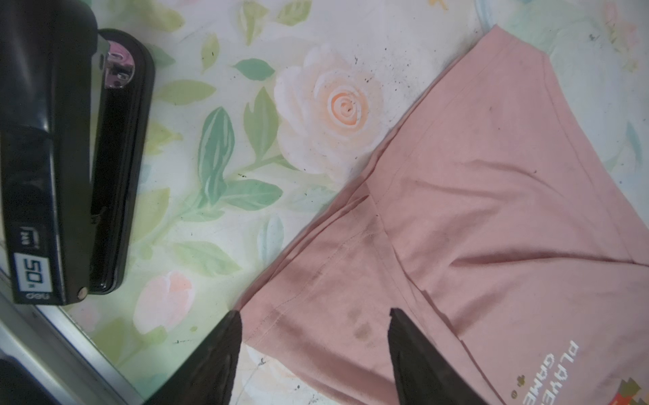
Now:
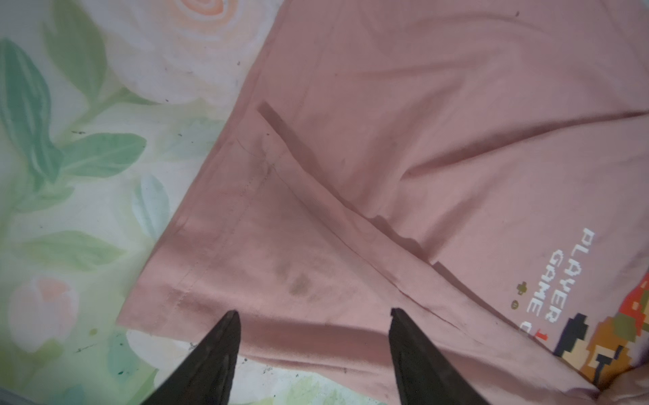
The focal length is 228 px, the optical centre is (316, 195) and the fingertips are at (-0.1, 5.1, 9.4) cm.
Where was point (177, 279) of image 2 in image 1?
[279, 302]
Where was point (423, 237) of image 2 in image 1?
[453, 315]
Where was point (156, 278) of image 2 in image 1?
[266, 297]
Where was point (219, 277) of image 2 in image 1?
[310, 309]
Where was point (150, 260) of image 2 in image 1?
[267, 282]
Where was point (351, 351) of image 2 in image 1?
[391, 401]
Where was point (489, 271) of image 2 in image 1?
[498, 358]
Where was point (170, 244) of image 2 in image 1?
[284, 273]
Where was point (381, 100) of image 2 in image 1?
[443, 206]
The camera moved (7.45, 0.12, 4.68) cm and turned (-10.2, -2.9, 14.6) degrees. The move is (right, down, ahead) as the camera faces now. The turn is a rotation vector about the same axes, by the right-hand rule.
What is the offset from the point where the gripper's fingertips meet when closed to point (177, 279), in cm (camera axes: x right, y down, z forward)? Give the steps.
Same point in image 1: (279, 302)
Lens distortion: small
With the camera's turn undone = (279, 302) rotated by (10.2, 2.9, -14.6) degrees = (314, 260)
Shift in x = 314 − 177 = 137 px
Pixels from centre = 314 − 316 = -2 px
Depth = (focal length × move right − pixels from centre × move ahead) / shift = (228 × 7.45 − (-2) × 4.68) / 137 = (1698.6 − (-9.36)) / 137 = 1707.96 / 137 = 12.5 cm
Right of the camera ≈ -7.6 cm
Down from the camera ≈ 4.4 cm
Offset = (right, down, depth) − fingertips = (-7.6, 4.4, 12.5) − (-0.1, 5.1, 9.4) = (-7.5, -0.7, 3.1) cm
Between the fingers? no
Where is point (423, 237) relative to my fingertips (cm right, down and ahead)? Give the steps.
Same point in image 1: (453, 315)
Lens distortion: small
With the camera's turn undone = (453, 315) rotated by (10.2, 2.9, -14.6) degrees = (481, 233)
Shift in x = 481 − 423 = 58 px
Pixels from centre = 481 − 316 = 165 px
Depth = (focal length × move right − pixels from centre × move ahead) / shift = (228 × 7.45 − 165 × 4.68) / 58 = (1698.6 − 772.2) / 58 = 926.4 / 58 = 16.0 cm
Right of the camera = (x − centre x) × depth / focal length = (423 − 316) × 16.0 / 228 = 7.5 cm
Down from the camera = (y − centre y) × depth / focal length = (237 − 195) × 16.0 / 228 = 2.9 cm
Offset = (right, down, depth) − fingertips = (7.5, 2.9, 16.0) − (-0.1, 5.1, 9.4) = (7.6, -2.2, 6.6) cm
Between the fingers? no
